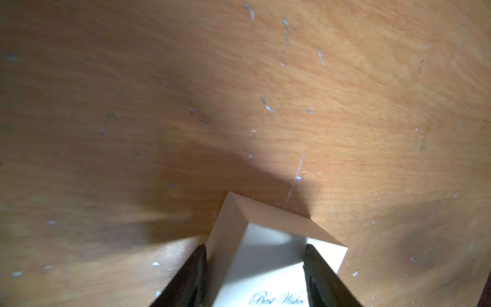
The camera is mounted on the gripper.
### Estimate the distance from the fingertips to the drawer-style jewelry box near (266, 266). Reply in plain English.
About 1.3 centimetres from the drawer-style jewelry box near (266, 266).

